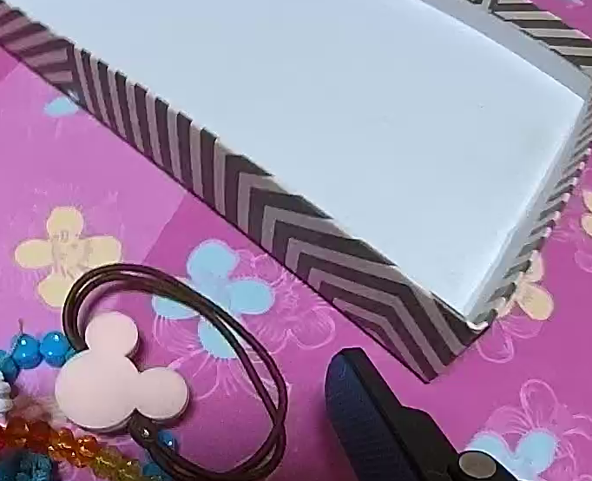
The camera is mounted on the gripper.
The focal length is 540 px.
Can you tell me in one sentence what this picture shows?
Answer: An open striped box with a white interior sits on a pink floral surface, near a dark hair tie with a pale pink mouse-head-shaped charm, some colourful beads and a black gripper finger.
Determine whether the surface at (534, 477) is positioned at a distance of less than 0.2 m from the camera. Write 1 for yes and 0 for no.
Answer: 1
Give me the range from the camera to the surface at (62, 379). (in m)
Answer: 0.131 m
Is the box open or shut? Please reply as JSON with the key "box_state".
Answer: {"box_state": "open"}
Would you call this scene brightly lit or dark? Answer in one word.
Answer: Bright
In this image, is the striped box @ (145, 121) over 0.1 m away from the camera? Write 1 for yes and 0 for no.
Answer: 1
